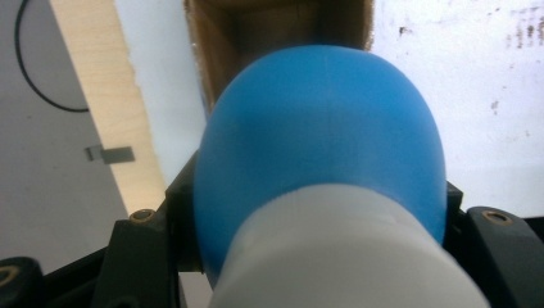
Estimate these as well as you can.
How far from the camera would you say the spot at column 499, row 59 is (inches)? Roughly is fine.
~12 inches.
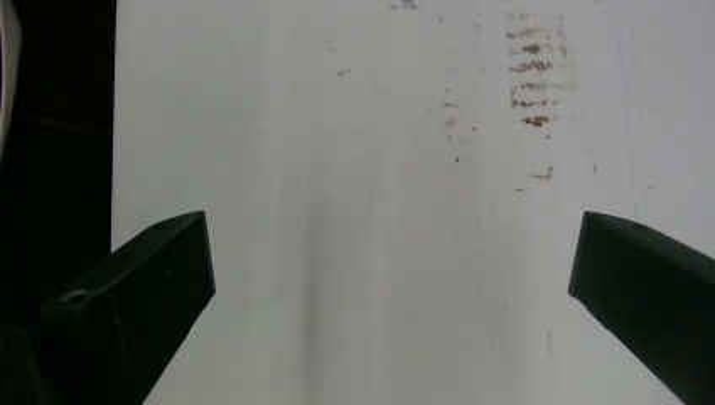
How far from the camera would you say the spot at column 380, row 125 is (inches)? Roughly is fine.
~8 inches.
